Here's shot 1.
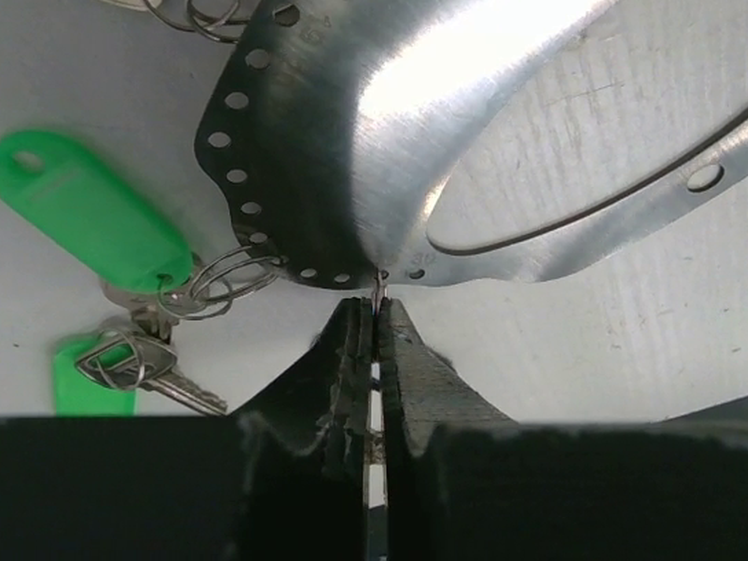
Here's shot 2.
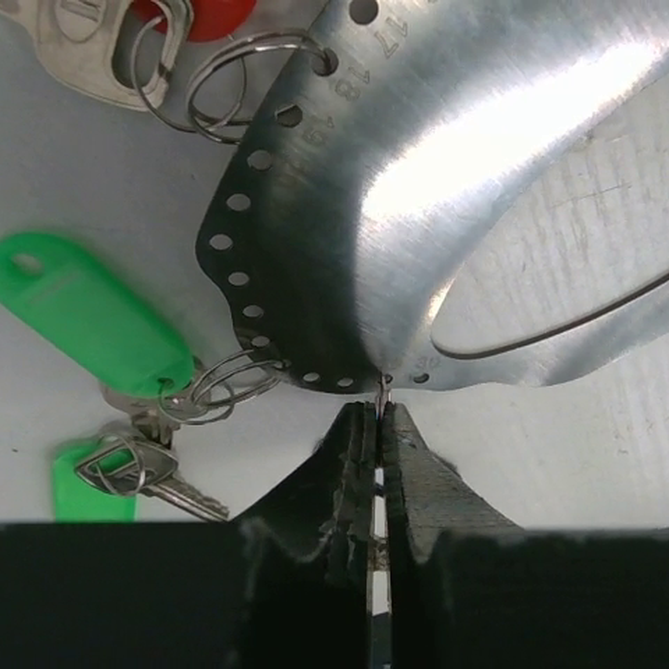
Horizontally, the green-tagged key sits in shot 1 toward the left.
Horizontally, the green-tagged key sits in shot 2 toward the left.
